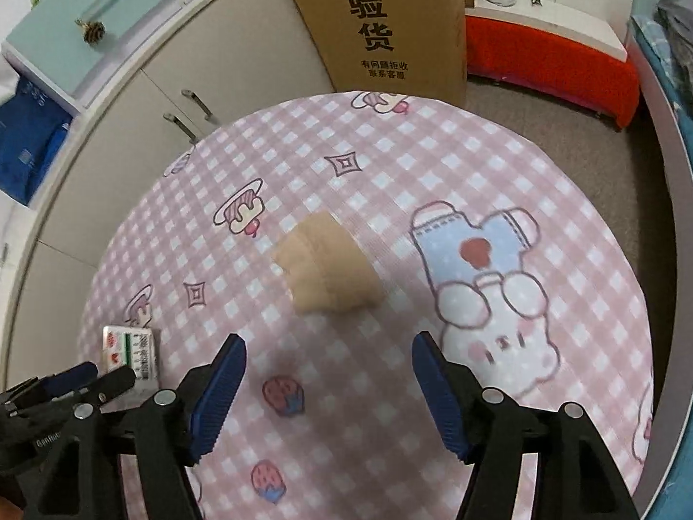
how wide the crumpled paper @ <327, 271> is?
[A] 14 millimetres
[B] 50 millimetres
[C] 27 millimetres
B

Tell me the distance from the camera to the crumpled paper @ <327, 271>.
[A] 106 millimetres
[B] 173 millimetres
B

